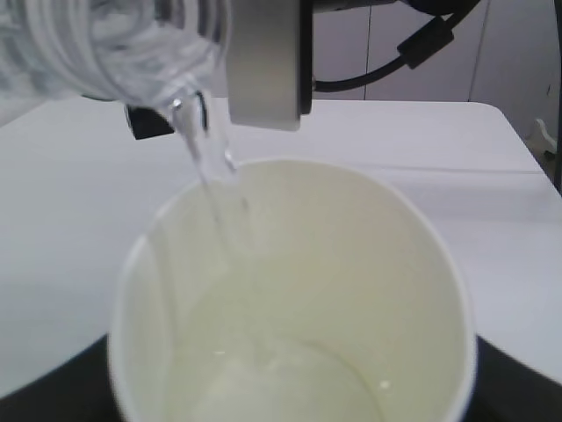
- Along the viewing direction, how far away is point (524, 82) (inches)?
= 51.2
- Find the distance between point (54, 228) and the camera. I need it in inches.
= 12.7
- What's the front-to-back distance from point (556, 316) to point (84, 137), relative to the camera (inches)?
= 9.3
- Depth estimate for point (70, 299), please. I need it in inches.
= 10.2
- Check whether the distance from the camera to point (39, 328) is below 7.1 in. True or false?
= false
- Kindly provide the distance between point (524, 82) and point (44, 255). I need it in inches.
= 54.9
